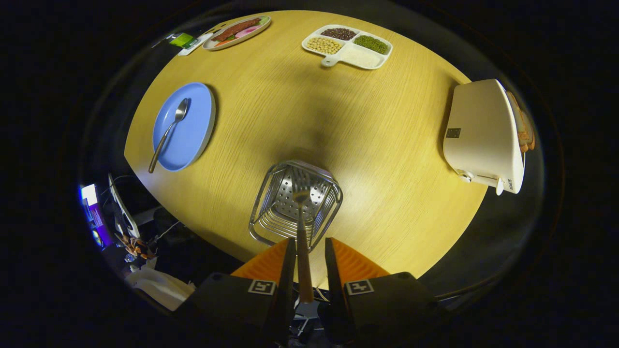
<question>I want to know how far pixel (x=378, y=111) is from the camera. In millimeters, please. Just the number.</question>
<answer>215</answer>
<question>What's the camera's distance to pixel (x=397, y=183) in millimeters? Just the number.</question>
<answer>232</answer>
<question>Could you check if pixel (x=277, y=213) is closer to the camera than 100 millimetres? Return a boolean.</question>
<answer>False</answer>
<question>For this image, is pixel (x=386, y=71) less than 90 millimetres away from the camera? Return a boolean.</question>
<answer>False</answer>
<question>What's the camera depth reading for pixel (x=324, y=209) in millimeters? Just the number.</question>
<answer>237</answer>
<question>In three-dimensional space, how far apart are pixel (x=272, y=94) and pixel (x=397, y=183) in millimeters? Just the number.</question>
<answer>269</answer>
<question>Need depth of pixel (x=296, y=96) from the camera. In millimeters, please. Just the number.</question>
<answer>221</answer>
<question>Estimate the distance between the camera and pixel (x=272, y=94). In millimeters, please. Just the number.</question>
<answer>223</answer>
